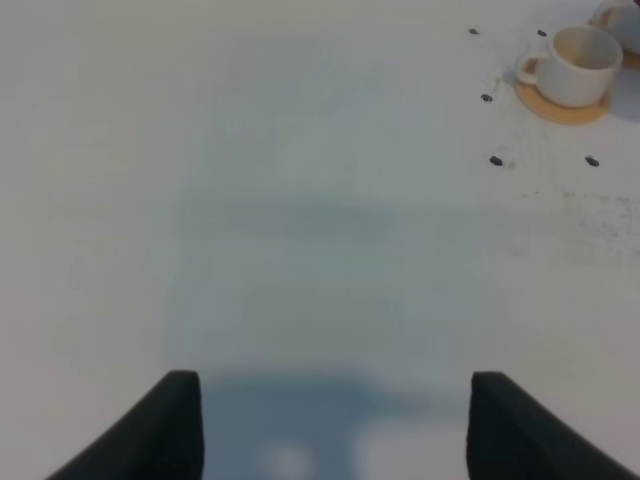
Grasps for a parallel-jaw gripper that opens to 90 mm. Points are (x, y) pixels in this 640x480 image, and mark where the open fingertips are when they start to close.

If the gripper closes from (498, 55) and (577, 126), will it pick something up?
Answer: No

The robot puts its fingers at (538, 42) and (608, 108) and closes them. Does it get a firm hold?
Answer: Yes

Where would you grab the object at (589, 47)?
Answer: [[532, 43], [614, 109]]

